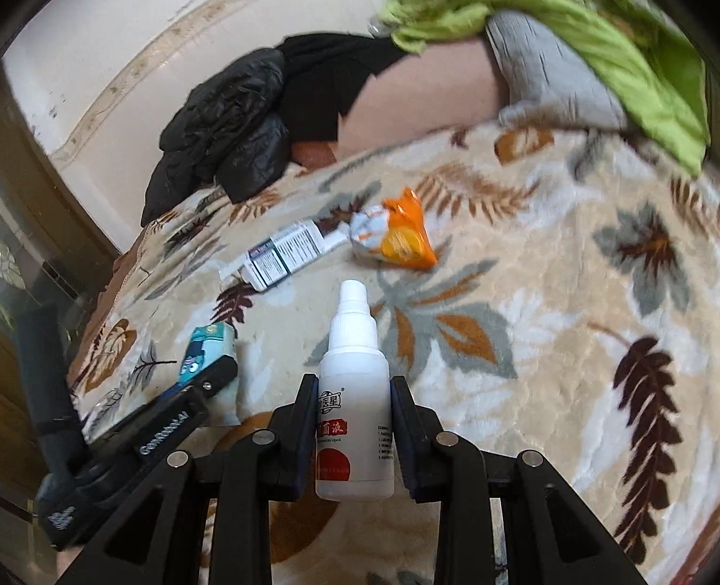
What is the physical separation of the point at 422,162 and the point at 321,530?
0.44 metres

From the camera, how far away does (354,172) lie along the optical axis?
1.423ft

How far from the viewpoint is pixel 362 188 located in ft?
1.24

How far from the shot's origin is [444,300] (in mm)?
214

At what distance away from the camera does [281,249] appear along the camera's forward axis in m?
0.28

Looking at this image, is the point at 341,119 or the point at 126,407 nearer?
the point at 126,407

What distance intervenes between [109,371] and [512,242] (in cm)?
55.0

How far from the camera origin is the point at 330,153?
534 mm

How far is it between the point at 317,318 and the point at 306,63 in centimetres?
56.7

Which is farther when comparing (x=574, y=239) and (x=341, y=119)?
(x=341, y=119)

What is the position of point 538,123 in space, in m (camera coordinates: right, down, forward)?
(0.310, -0.298, 0.364)

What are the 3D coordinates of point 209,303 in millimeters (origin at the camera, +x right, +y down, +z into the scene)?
(-181, 11, 312)

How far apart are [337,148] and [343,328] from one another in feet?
1.67

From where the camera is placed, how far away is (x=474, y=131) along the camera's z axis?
1.410 ft

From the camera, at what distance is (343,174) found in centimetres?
44.6

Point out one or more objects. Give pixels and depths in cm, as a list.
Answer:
- packet (204,351): 18.7 cm
- white dropper bottle (353,434): 9.3 cm

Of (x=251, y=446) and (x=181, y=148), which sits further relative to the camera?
(x=181, y=148)

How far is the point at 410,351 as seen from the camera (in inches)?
7.67
